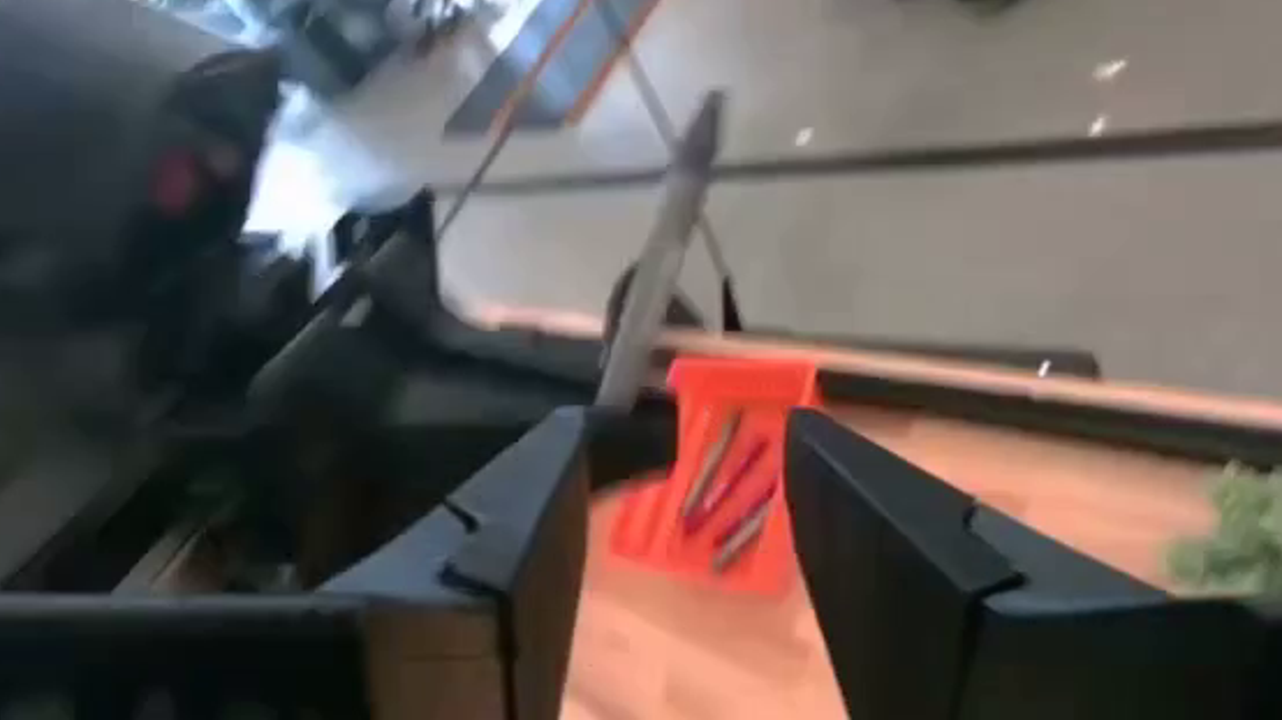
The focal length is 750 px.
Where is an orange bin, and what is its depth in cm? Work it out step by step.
Position in the image: (704, 522)
Edges: (699, 580), (729, 360)
Span in pixels = sqrt((729 - 699)**2 + (580 - 360)**2) = 222 px
Physical span ~ 15.0 cm
Depth = focal length * physical span / span in pixels = 750 * 15.0 / 222 = 50.7 cm
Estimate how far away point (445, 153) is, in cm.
333.9
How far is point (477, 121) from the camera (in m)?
3.353
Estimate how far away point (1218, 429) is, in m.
0.375
